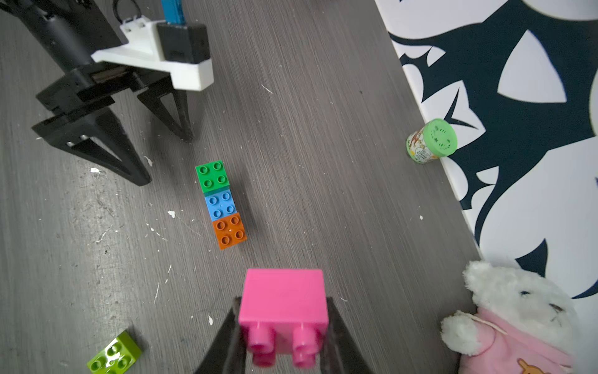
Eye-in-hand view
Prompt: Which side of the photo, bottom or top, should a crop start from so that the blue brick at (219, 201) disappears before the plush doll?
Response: Top

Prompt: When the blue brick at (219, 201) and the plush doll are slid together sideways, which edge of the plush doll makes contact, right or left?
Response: Left

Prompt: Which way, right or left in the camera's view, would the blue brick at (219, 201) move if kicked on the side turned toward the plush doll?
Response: Left

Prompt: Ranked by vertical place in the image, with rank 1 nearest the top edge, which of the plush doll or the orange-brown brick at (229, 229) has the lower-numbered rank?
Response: The orange-brown brick

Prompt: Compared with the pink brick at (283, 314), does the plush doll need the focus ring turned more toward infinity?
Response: Yes

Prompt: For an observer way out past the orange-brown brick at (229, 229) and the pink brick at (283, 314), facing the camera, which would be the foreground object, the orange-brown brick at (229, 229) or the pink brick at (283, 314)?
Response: The orange-brown brick

